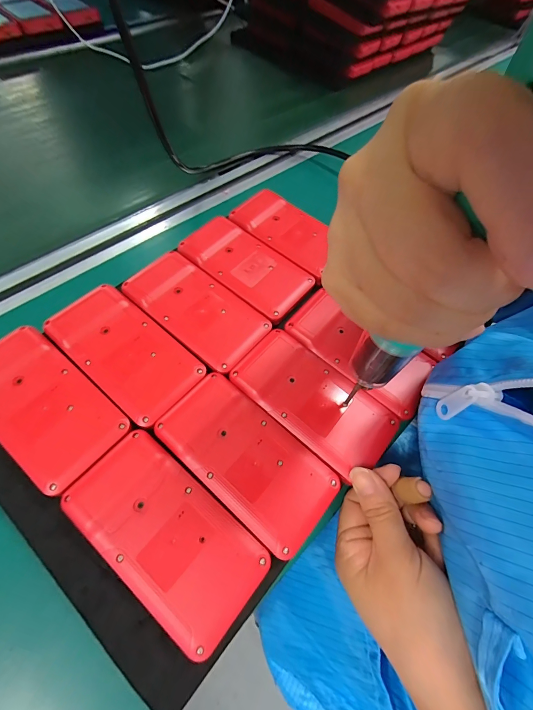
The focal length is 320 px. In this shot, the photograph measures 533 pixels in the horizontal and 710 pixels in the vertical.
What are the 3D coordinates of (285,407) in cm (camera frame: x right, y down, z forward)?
(1.4, 3.7, 23.0)

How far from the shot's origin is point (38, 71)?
514mm

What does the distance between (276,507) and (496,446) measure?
12.5cm

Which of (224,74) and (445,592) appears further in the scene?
(224,74)

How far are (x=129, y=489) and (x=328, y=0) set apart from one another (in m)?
0.765

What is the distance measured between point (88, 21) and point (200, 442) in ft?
2.583

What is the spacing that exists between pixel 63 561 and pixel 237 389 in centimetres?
14.7

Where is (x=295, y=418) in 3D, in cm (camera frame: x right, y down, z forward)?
(2.0, 4.5, 22.7)

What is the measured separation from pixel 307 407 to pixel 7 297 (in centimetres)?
28.2

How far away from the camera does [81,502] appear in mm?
190

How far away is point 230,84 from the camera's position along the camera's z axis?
638 mm

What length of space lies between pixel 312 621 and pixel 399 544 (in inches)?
4.79

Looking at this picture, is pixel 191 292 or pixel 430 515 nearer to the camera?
pixel 430 515

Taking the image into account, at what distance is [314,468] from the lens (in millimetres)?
213

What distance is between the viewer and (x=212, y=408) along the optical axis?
0.735 feet

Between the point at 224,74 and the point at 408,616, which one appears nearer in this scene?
the point at 408,616

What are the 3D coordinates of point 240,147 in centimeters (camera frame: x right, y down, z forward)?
(-5.2, -42.2, 64.9)

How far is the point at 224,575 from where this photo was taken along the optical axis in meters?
0.181

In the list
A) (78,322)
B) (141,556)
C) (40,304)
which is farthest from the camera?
(40,304)

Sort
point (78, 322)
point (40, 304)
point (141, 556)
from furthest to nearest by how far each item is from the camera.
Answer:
1. point (40, 304)
2. point (78, 322)
3. point (141, 556)

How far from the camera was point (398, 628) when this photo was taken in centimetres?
16.2

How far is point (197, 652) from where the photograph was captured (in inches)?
6.52

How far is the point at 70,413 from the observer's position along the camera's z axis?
8.42 inches
